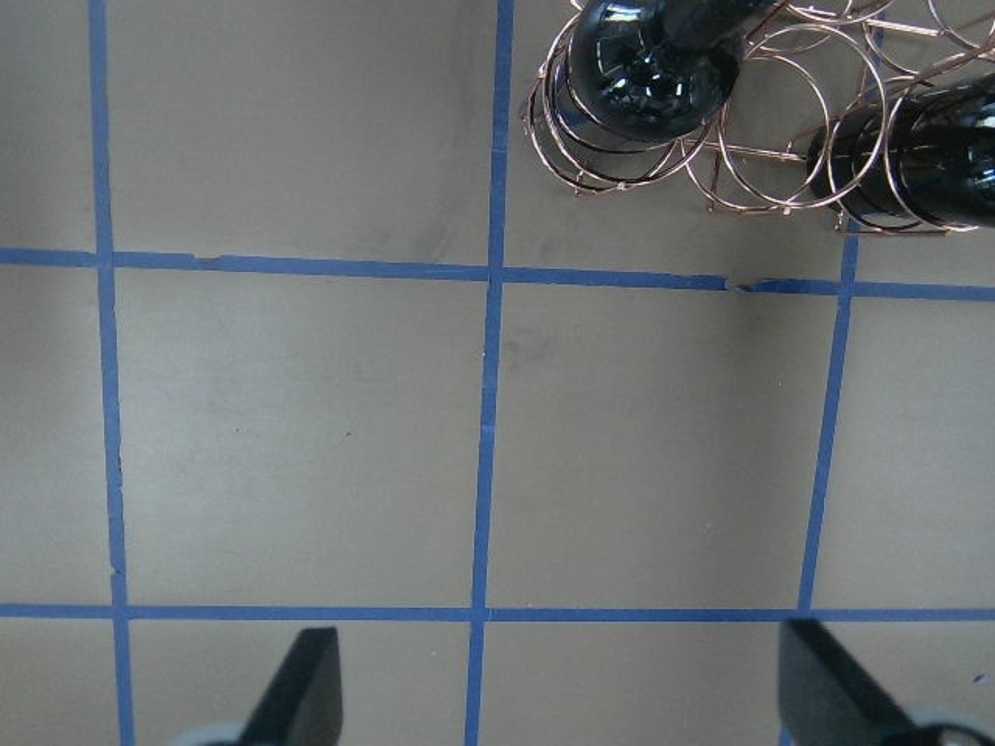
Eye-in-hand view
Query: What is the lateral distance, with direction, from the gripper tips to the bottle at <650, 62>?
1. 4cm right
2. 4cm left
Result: 1
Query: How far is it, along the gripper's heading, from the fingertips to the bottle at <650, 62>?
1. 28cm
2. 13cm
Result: 2
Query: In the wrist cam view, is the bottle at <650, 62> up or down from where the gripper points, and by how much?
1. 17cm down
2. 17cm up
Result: 2
